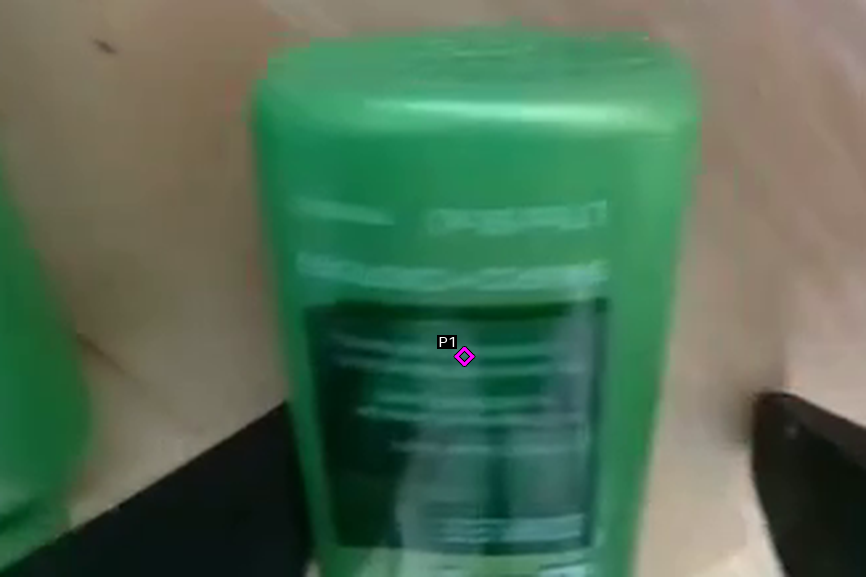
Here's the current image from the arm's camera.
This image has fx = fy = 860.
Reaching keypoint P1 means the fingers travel 1.1 cm left, 2.5 cm up and 2.8 cm back.
